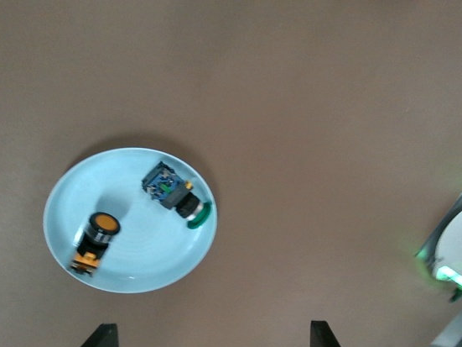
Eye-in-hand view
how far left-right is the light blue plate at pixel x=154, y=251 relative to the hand Close to 9.3 centimeters to the left.
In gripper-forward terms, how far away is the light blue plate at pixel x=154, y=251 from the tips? Still 24.5 centimeters.
